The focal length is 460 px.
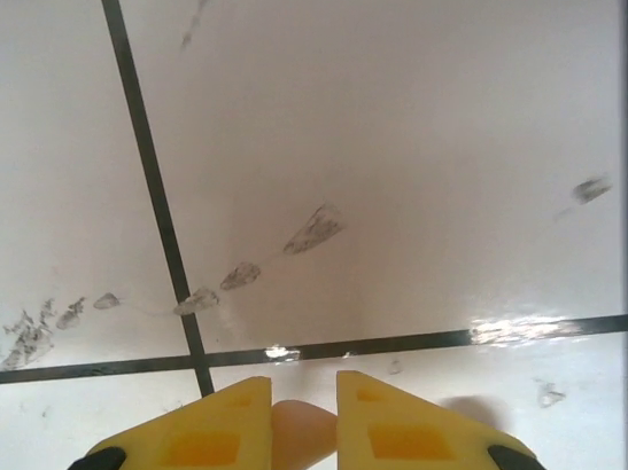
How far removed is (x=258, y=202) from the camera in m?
0.101

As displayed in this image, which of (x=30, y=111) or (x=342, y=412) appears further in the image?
(x=30, y=111)

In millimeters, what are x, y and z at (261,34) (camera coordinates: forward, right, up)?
(92, -11, 41)

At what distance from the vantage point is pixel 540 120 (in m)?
0.091

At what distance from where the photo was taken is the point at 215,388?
115 millimetres

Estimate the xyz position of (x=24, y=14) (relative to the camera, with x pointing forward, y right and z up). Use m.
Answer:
(0.096, -0.064, 0.049)

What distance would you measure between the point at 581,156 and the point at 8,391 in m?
0.155

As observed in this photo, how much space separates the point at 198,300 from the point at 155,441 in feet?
0.153

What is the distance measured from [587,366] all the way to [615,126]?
52 mm

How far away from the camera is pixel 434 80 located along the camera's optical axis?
9.1 cm

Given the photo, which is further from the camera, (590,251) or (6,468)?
(6,468)

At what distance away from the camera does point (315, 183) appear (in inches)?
3.90

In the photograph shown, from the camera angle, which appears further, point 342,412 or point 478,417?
point 478,417

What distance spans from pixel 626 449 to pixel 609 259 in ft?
0.155

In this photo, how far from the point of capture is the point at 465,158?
95 mm

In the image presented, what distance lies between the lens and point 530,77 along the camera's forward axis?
0.089 metres

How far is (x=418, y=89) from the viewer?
0.302 ft

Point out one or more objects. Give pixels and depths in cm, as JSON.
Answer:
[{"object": "white tile", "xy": [408, 125], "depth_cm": 9.4}, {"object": "small pale pink earbud", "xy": [300, 429], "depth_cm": 9.4}]
